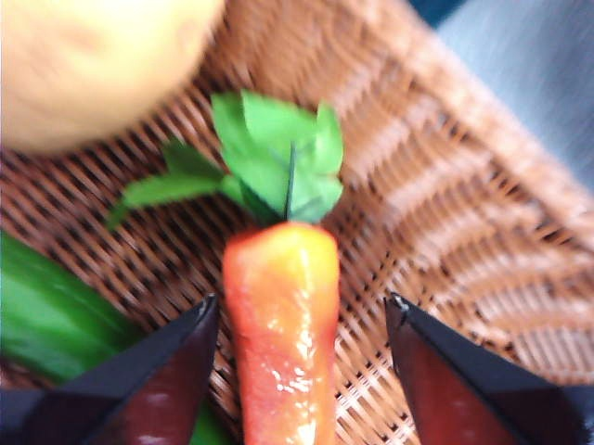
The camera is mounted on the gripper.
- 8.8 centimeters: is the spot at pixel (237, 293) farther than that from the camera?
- Yes.
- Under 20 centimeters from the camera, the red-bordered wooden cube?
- This photo doesn't show any red-bordered wooden cube.
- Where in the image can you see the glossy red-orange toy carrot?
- (280, 324)
